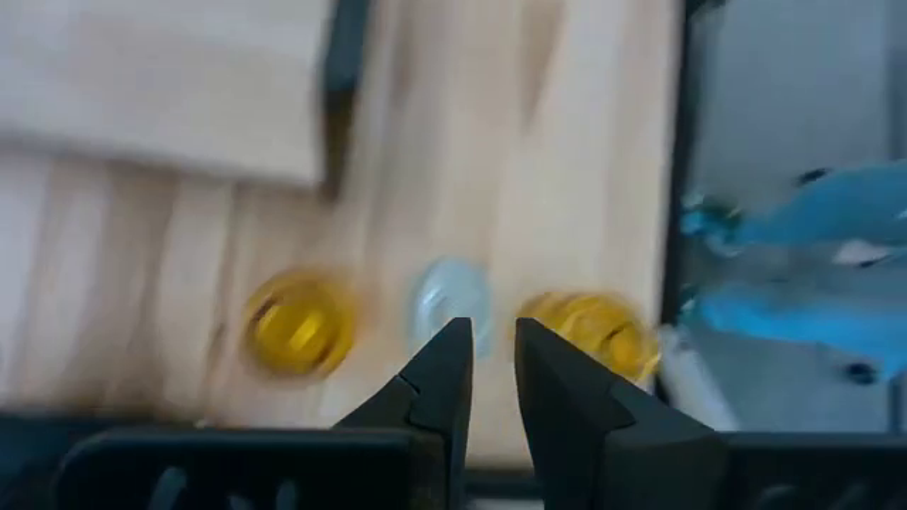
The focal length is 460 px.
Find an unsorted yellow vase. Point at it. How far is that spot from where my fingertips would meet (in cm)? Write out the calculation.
Where the fingertips would meet: pixel (499, 339), depth ≈ 11.0 cm
Unsorted yellow vase: pixel (301, 309), depth ≈ 29.7 cm
Forward = object depth - fingertip depth = 29.7 - 11.0 = 18.7 cm
Right of the fingertips ≈ -11.1 cm
Down from the fingertips ≈ 1.4 cm
Total distance = √(forward² + right² + down²) = √(18.7² + (-11.1)² + 1.4²) = 21.8 cm
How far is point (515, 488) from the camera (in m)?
0.31
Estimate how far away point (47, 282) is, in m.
0.26
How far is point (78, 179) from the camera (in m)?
0.27
